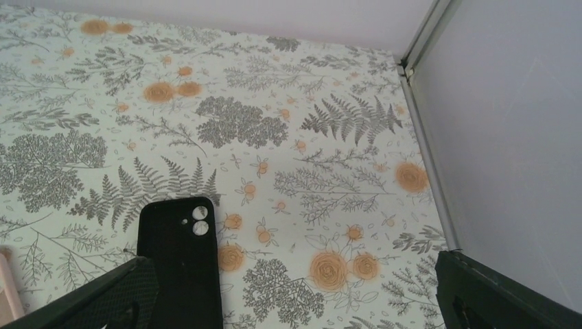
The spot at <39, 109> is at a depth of 0.368 meters.
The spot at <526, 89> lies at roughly 0.314 meters from the camera.
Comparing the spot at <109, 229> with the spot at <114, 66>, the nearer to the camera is the spot at <109, 229>.
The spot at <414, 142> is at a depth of 0.428 meters.
